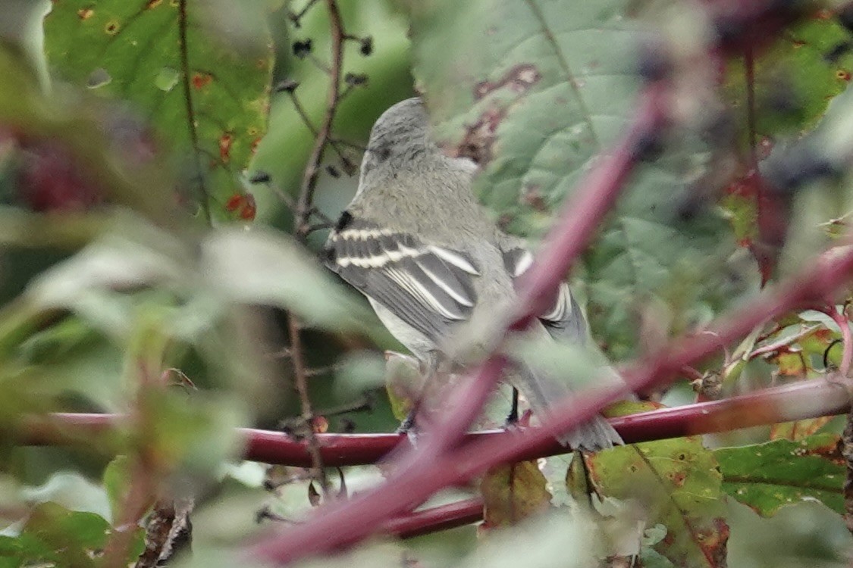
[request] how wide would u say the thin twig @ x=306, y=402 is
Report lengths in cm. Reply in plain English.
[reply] Roughly 0.3 centimetres.
